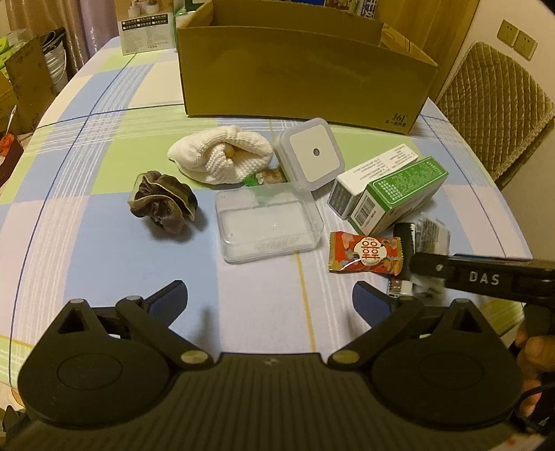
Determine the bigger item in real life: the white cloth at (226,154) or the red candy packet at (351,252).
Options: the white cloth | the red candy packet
the white cloth
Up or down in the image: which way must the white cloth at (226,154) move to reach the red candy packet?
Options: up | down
down
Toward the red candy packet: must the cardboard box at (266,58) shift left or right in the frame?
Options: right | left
right
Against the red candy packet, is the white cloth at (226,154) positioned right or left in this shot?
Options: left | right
left
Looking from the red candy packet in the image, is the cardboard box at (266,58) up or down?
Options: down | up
up
